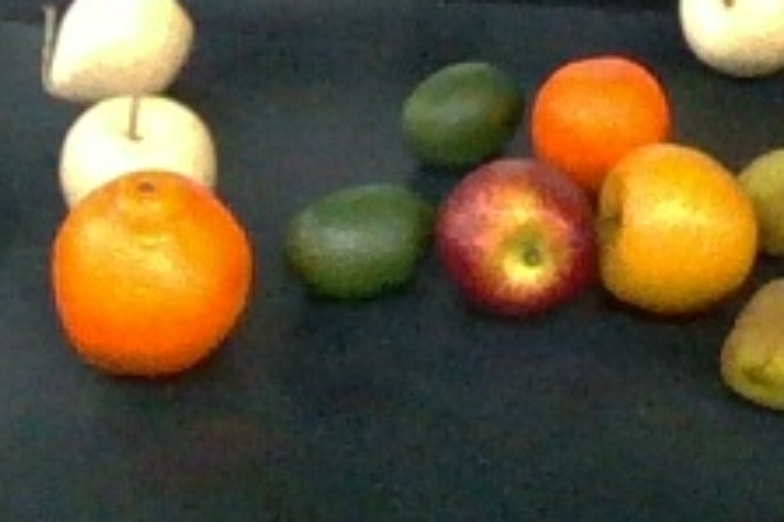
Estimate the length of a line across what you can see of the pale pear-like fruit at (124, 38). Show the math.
Actual size ≈ 9.1 cm
Edge pixels: (47, 38), (190, 38)
Apparent size = 190 − 47 = 143 px
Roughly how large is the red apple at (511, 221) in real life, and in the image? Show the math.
Actual size ≈ 8.1 cm
Edge pixels: (484, 165), (554, 306)
Apparent size = √((554 − 484)² + (306 − 165)²) = 157 px
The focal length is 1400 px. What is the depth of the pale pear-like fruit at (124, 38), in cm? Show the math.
Distance from the camera = focal length × actual size ÷ apparent size = 1400 × 9.1 ÷ 143 = 89.1 cm
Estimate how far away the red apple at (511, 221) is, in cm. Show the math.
Distance from the camera = focal length × actual size ÷ apparent size = 1400 × 8.1 ÷ 157 = 72.2 cm
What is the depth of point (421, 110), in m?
0.825
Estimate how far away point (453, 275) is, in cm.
72.1
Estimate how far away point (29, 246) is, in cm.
78.1
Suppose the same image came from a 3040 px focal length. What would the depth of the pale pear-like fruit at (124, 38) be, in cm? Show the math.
Distance from the camera = focal length × actual size ÷ apparent size = 3040 × 9.1 ÷ 143 = 193.5 cm
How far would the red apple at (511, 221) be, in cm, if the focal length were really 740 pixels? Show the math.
Distance from the camera = focal length × actual size ÷ apparent size = 740 × 8.1 ÷ 157 = 38.2 cm
